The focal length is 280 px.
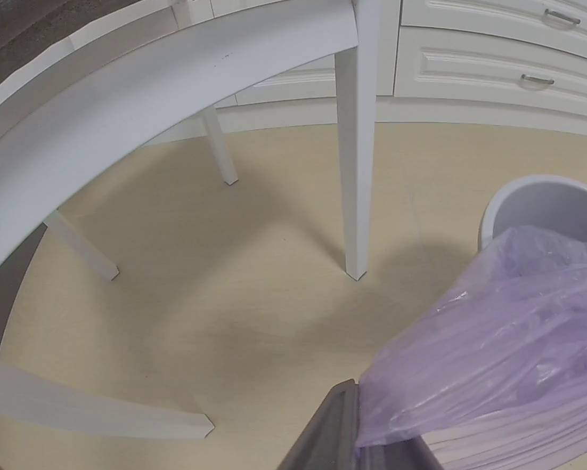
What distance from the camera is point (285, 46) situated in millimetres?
140

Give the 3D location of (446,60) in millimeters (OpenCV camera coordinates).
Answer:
(343, -427, 526)

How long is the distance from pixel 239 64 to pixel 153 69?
4.4 centimetres

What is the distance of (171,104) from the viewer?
12.0 cm

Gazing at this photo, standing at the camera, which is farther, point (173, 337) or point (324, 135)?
point (324, 135)

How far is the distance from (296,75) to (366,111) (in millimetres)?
501

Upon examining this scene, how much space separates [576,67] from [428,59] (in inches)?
17.35

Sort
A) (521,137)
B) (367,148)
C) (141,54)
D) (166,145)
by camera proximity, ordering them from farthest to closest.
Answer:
(166,145)
(521,137)
(367,148)
(141,54)

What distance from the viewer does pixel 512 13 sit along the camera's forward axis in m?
0.39

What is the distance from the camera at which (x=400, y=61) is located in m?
0.55

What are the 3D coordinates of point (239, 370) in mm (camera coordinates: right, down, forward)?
(-87, 198, 389)

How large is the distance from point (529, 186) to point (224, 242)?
499mm

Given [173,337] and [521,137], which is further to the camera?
[521,137]

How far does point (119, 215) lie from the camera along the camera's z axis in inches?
26.01

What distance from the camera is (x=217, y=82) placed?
0.13 meters

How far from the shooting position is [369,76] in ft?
0.63

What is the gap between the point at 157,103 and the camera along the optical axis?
11.6 centimetres

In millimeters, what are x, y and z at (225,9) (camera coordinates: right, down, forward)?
(-170, -478, 503)

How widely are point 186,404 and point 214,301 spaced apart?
171mm

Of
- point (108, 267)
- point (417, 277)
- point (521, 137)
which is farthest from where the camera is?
point (521, 137)

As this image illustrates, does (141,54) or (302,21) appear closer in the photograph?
(141,54)

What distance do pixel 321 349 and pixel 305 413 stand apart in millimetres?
94

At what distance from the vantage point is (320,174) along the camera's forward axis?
614mm
